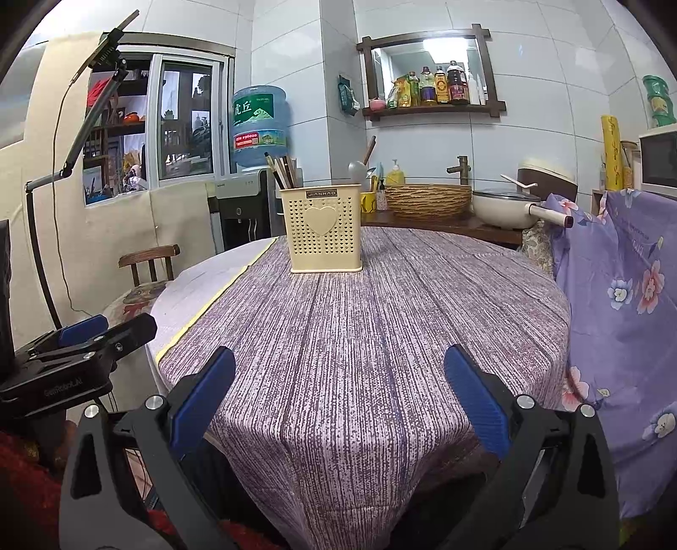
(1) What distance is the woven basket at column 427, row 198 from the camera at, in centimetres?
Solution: The woven basket at column 427, row 198 sits about 89.9cm away.
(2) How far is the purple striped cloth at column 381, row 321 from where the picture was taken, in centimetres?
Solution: Looks like 30.1cm.
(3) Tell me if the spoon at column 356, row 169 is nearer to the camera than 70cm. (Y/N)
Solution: Y
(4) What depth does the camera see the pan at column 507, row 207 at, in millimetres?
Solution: Roughly 718mm from the viewpoint.
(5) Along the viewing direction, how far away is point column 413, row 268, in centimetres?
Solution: Estimated at 46.3cm.
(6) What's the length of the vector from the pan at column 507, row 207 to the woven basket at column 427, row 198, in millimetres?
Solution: About 302mm.
